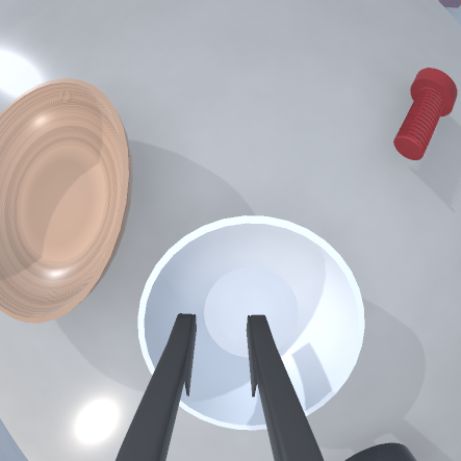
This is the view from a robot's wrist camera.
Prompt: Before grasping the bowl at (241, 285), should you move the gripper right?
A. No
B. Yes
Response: B

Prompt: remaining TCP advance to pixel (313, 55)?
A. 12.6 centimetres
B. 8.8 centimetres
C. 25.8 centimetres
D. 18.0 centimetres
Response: B

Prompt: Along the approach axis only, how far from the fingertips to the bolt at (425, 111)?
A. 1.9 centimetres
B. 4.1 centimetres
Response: B

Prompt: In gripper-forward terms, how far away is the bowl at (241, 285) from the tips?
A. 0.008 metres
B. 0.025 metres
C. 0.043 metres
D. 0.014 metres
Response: B

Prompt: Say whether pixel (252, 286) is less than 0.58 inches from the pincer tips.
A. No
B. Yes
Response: A

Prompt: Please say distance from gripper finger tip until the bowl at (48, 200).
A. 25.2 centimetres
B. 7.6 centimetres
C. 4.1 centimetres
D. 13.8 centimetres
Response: D

